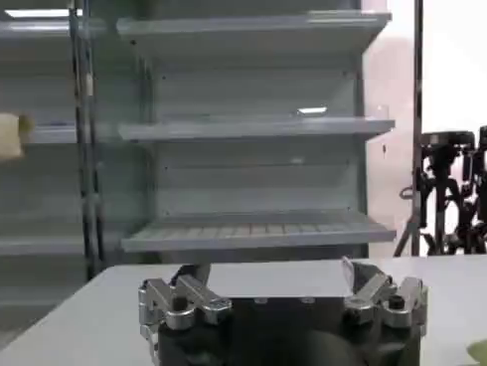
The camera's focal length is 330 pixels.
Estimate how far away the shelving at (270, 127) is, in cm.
108.1
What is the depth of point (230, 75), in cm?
141.7
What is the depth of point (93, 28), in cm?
93.9
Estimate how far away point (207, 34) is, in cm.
109.1
